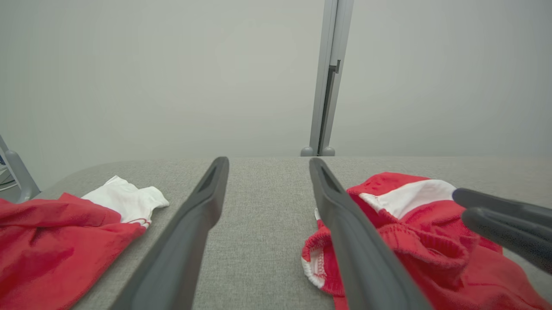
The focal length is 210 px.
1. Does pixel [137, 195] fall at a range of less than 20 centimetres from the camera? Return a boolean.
False
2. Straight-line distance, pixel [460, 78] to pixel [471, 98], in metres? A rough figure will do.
It comes to 0.08 metres.
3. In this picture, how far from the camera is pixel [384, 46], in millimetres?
Roughly 532 millimetres.
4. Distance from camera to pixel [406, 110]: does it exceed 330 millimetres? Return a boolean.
True
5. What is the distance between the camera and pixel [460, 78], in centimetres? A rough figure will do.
About 57 centimetres.
